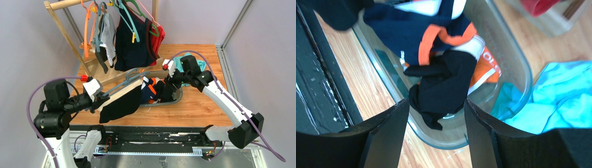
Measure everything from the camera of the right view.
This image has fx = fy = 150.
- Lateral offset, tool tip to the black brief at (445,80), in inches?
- 0.5in to the right, roughly.
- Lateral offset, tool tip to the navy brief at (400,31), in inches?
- 2.5in to the left, roughly.
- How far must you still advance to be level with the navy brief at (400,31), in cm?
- Around 14.5cm forward.
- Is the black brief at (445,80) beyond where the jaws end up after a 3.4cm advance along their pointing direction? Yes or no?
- Yes.
